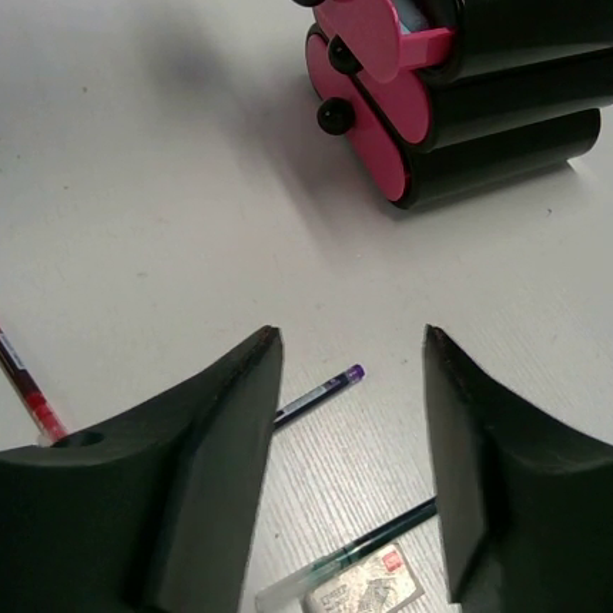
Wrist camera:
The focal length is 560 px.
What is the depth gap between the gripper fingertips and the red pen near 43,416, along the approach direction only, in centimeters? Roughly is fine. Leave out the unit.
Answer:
6
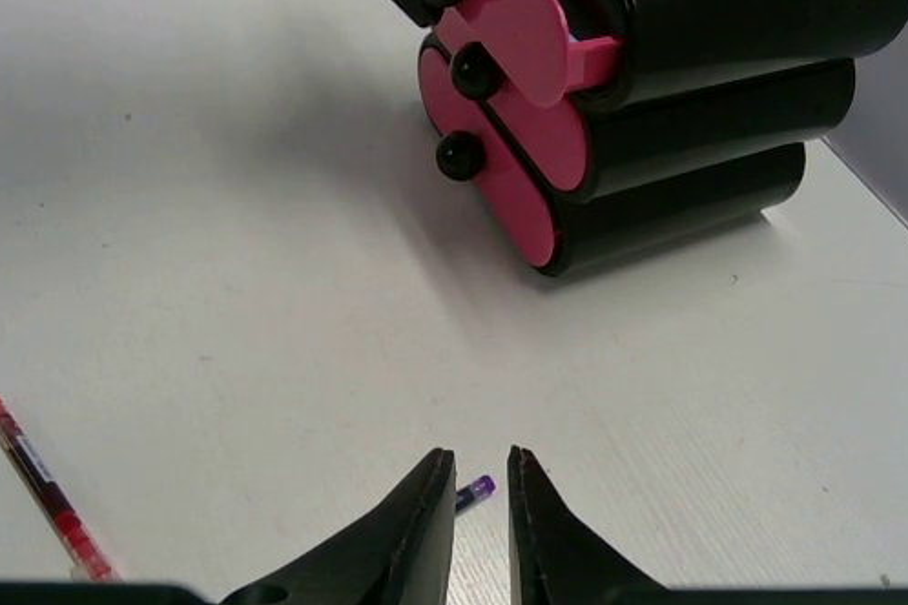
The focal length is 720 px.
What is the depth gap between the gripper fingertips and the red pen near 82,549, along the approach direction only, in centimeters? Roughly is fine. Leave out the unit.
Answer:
6
